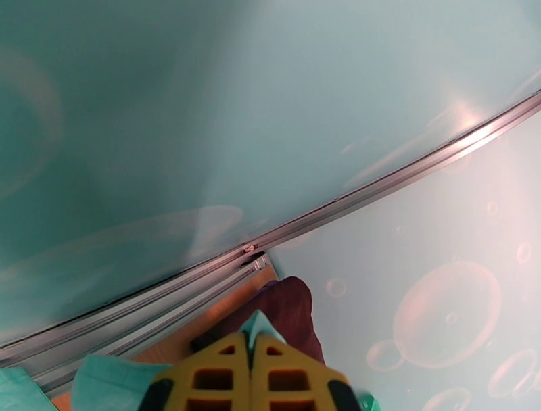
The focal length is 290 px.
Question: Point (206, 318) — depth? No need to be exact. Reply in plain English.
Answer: Looks like 40 cm.

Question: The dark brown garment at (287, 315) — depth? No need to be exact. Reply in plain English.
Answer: Looks like 47 cm.

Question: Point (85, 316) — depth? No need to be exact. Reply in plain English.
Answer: Looks like 30 cm.

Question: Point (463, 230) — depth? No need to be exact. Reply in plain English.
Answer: Looks like 46 cm.

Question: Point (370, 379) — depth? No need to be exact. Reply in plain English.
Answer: Looks like 58 cm.

